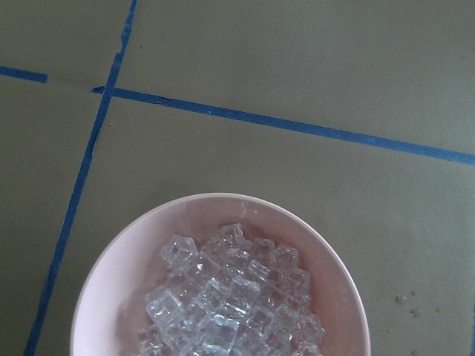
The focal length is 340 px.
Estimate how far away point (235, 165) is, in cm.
35.2
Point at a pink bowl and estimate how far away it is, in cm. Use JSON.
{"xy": [109, 314], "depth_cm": 27.5}
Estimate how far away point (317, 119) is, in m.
0.356
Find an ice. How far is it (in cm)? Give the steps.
Pixel: (179, 252)
Endpoints: (167, 266), (190, 238)
Size in the image = sqrt((190 - 167)^2 + (266 - 238)^2) = 36 px
Physical size: about 3.1 cm
Distance from the camera = focal length * physical size / size in the image = 340 * 3.1 / 36 = 29.3 cm
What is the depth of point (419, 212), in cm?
33.5
